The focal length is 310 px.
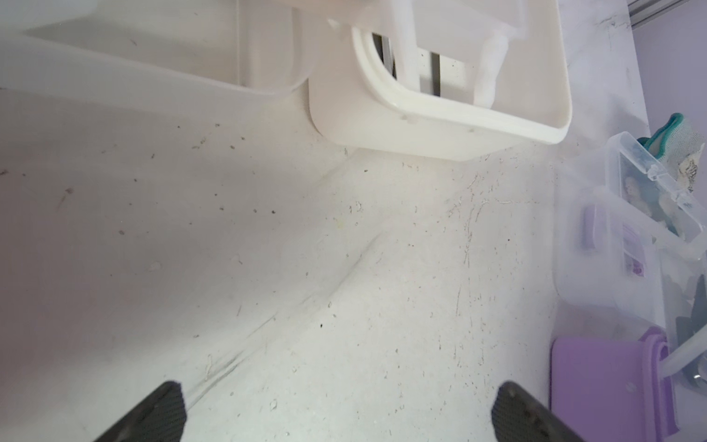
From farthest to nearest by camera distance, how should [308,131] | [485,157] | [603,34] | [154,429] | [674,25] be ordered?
[674,25] → [603,34] → [485,157] → [308,131] → [154,429]

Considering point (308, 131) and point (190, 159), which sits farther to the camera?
point (308, 131)

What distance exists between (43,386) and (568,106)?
300 millimetres

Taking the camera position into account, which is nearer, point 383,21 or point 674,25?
point 383,21

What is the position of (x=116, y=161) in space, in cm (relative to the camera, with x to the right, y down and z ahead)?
(-10.4, -2.4, 13.4)

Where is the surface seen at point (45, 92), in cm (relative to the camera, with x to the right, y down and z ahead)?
(-12.6, -4.9, 12.4)

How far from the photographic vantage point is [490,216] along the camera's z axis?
0.871 ft

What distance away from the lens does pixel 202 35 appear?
160mm

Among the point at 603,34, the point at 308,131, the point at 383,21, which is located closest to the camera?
the point at 383,21

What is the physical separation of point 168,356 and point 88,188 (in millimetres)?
74

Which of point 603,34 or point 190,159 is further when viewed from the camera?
point 603,34

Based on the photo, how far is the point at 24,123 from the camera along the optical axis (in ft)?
0.392

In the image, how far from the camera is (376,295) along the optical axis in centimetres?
19.5

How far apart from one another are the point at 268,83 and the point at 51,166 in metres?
0.104

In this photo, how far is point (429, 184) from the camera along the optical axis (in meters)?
0.233

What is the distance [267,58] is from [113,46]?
0.072m

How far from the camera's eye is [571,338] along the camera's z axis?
0.886ft

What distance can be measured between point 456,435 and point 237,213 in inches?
7.77

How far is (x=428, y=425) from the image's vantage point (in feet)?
0.660

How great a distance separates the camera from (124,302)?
0.128m

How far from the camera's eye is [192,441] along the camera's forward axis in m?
0.133

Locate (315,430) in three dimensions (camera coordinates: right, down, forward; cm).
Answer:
(-2.0, 10.3, 16.3)
